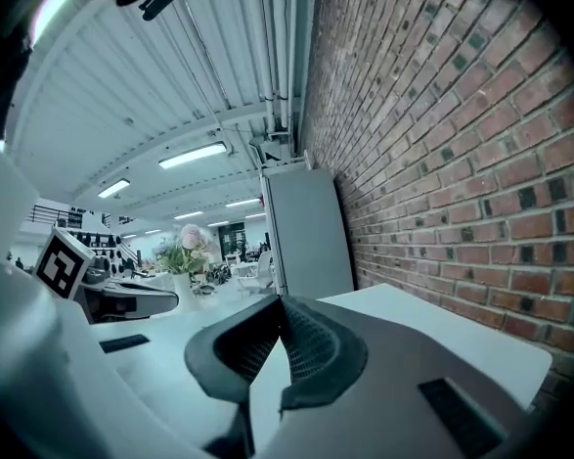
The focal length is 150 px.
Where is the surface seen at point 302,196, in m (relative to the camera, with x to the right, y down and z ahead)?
(0.116, -0.245, 1.073)

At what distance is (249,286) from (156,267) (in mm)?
1866

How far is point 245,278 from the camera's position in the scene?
209.6cm

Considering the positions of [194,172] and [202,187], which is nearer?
[194,172]

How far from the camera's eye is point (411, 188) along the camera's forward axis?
18.38 inches

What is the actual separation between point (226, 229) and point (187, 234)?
3.98 meters

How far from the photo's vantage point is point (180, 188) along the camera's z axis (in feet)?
11.91

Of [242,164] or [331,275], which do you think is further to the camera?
[242,164]

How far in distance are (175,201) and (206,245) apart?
15.065 feet

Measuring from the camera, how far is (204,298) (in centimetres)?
287.6

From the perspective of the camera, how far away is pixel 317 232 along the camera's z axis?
1.06 metres

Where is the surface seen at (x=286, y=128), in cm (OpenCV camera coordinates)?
(-0.3, -144.8, 187.7)

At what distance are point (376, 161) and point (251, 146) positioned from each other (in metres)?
2.25

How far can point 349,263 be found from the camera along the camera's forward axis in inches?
41.18

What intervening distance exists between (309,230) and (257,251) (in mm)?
3258

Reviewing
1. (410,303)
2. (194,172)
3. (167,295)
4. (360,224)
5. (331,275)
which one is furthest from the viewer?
(194,172)

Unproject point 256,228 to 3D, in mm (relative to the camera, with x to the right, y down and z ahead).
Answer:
(-863, -26, 4160)

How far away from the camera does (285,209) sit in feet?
3.49

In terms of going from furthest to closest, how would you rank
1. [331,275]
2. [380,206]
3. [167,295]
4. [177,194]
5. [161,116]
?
[177,194] > [161,116] > [331,275] > [380,206] > [167,295]

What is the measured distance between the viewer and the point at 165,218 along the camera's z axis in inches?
147.77

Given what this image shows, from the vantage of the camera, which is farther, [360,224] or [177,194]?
[177,194]

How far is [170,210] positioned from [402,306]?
205.35 inches

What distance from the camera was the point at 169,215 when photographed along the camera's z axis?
12.367ft
